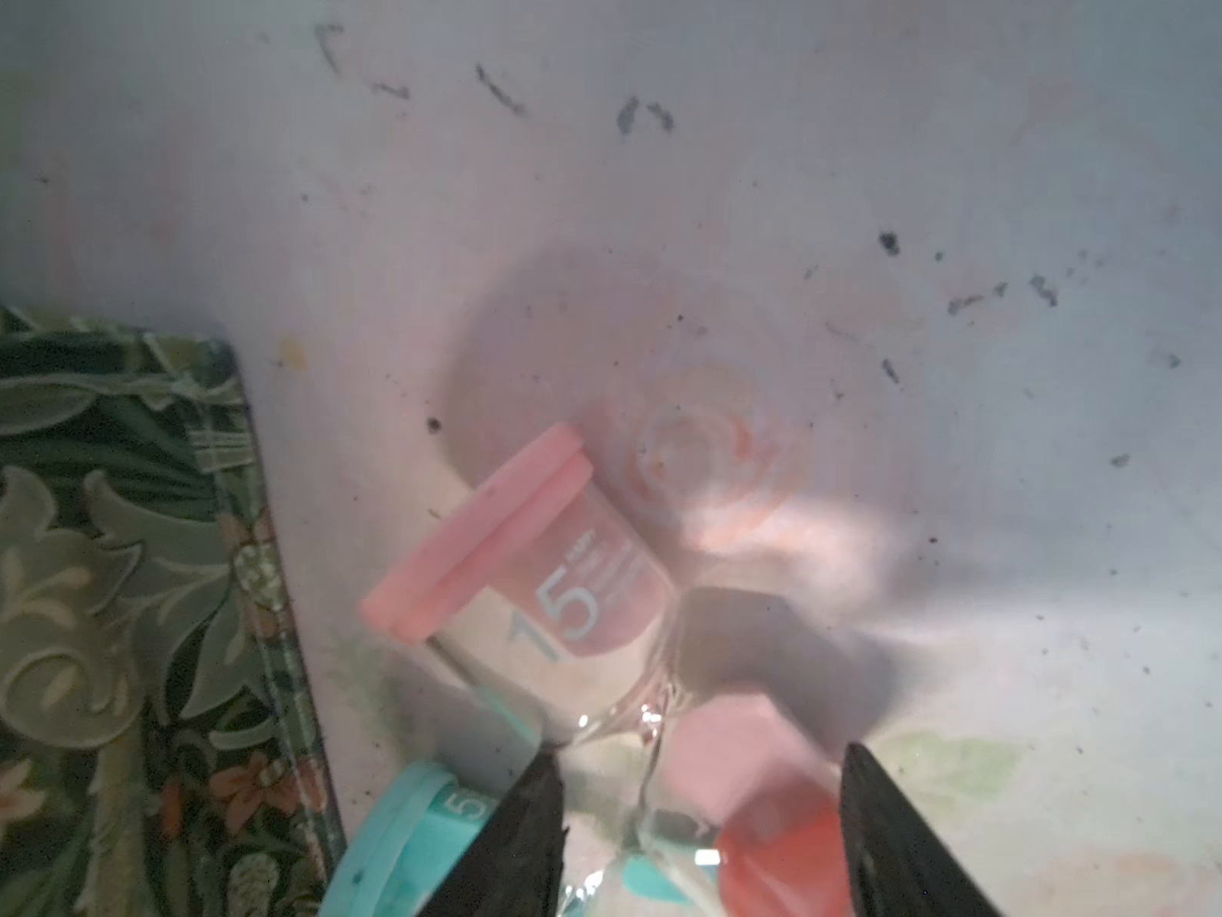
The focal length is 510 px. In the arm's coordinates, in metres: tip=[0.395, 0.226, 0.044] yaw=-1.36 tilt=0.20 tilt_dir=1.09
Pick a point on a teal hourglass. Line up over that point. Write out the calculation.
Teal hourglass: pixel (415, 843)
Going straight down, the gripper lands at: (704, 659)
Gap right in the picture ≈ -0.067 m
Gap up in the picture ≈ -0.042 m
Picture right, in the arm's axes = (cos(yaw), sin(yaw)) = (cos(-1.36), sin(-1.36)) = (0.209, -0.978)
Picture up, in the arm's axes = (-sin(yaw), cos(yaw)) = (0.978, 0.209)
Move = gap right × picture right + gap up × picture up = -0.067 × (0.209, -0.978) + (-0.042) × (0.978, 0.209) = (-0.055, 0.057) m
New position = tip + move = (0.395, 0.226) + (-0.055, 0.057) = (0.340, 0.283) m
Distance to move = √((-0.055)² + 0.057²) = 0.079 m
Lined up before the move (within 0.02 m)? 0.079 ≥ 0.02, so no
